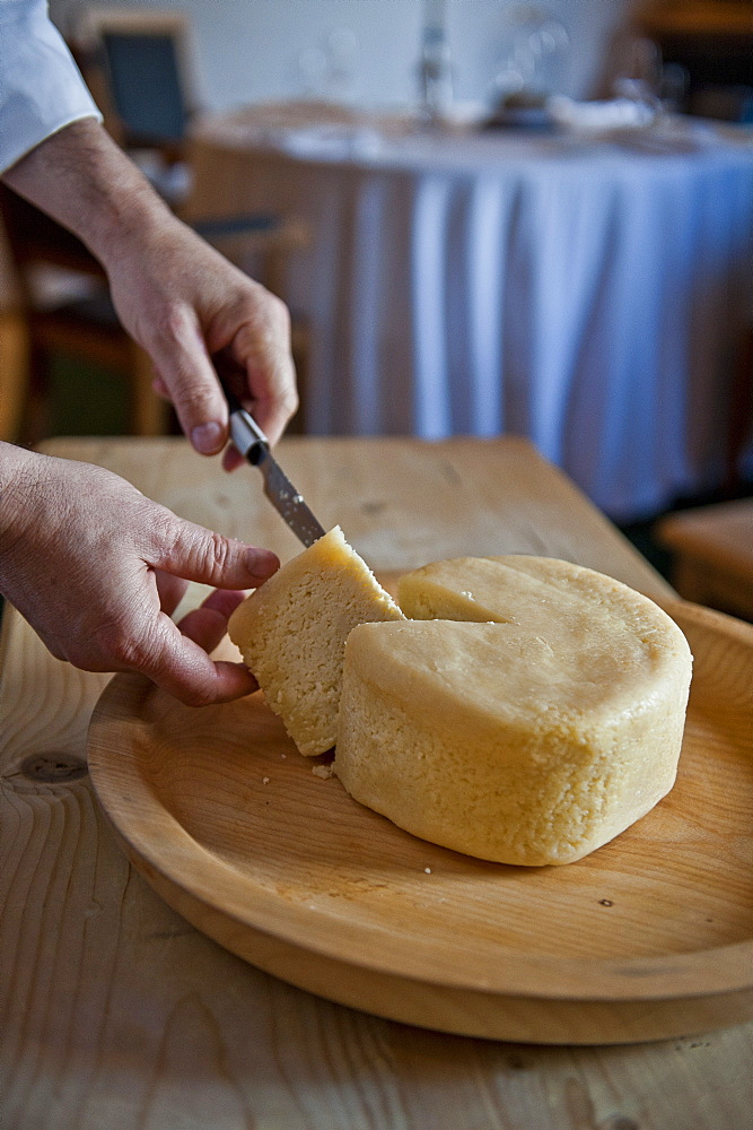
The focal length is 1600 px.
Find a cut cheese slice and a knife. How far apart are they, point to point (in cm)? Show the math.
Cut cheese slice: pixel (307, 635), depth ≈ 70.4 cm
Knife: pixel (271, 472), depth ≈ 79.1 cm
Offset in the image plane ≈ 7.9 cm
Depth offset = 79.1 − 70.4 = 8.7 cm
Distance = √(offset in the image plane² + depth offset²) = √(7.9² + 8.7²) = 11.8 cm
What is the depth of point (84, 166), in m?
0.869
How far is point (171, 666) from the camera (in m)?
0.674
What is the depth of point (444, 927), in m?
0.607
